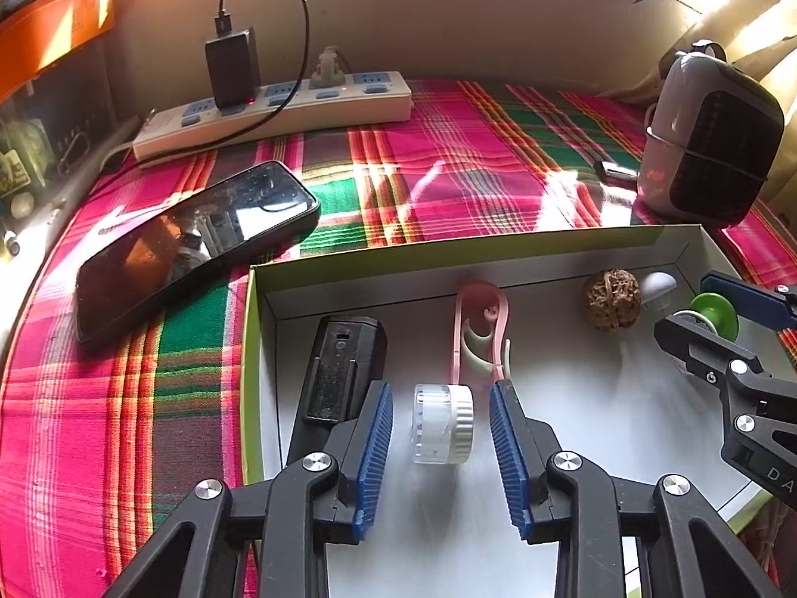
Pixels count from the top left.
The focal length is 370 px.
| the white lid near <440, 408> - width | 1.9 cm |
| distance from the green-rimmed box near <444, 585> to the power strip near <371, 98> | 31.3 cm |
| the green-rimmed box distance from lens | 9.6 cm |
